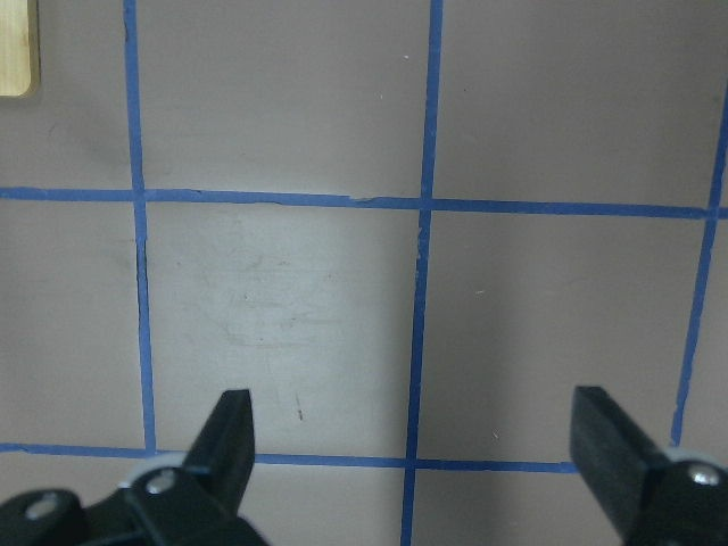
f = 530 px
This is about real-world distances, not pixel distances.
How far apart, point to point, are pixel (x=2, y=371) and pixel (x=477, y=102)? Roughly is fine. ~47 cm
How far apart, point to point, are pixel (x=191, y=238) and pixel (x=425, y=245)? Roughly is fine. ~20 cm
How far apart, point to point, are pixel (x=31, y=110) and pixel (x=652, y=175)? Roughly is fine. ~51 cm
What's the z-distance of pixel (x=425, y=245) from the camera? Roughly is fine. ~45 cm
Determine whether pixel (x=652, y=175) is positioned at a distance of less than 61 cm from the camera. Return a boolean. True
Give me the depth of pixel (x=31, y=110). Roughly is fine. ~43 cm
